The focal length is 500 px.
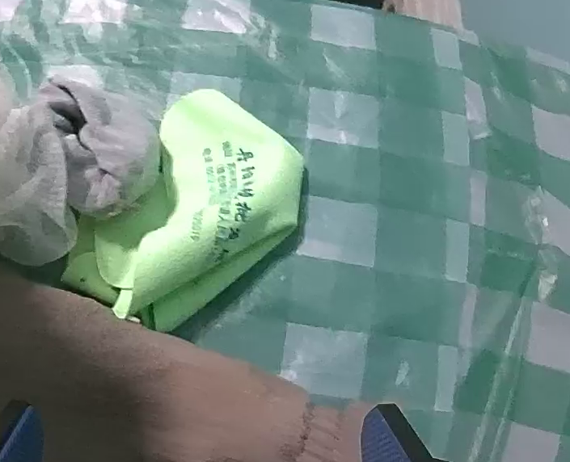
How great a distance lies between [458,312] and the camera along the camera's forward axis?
8.64 inches

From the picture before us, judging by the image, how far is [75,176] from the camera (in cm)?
18.5

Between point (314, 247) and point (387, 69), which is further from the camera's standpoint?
point (387, 69)

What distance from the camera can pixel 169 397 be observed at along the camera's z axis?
150 mm

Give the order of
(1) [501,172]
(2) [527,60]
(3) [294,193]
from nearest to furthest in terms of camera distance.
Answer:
(3) [294,193] → (1) [501,172] → (2) [527,60]

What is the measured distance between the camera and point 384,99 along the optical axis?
251 mm

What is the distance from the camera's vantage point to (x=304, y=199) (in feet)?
0.753

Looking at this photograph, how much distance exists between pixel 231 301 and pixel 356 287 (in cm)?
5.6

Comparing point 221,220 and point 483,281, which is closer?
point 221,220

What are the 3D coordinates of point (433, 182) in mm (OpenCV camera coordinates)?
(74, -24, 239)

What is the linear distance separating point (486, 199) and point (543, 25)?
1.027ft

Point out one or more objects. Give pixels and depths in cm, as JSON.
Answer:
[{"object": "table", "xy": [505, 262], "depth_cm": 22.9}, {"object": "lime-green cloth", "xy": [214, 213], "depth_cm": 19.2}, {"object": "brownish-pink sock", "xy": [141, 407], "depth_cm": 15.2}, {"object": "grey cloth", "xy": [101, 149], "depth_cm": 18.7}]

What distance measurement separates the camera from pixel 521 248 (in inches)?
9.16

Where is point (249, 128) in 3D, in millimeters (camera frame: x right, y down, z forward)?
(-16, -47, 227)

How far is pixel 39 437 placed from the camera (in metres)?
0.096

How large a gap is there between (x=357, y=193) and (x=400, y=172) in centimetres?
2.6

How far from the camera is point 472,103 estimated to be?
0.257 meters

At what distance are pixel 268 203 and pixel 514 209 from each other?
0.130 meters
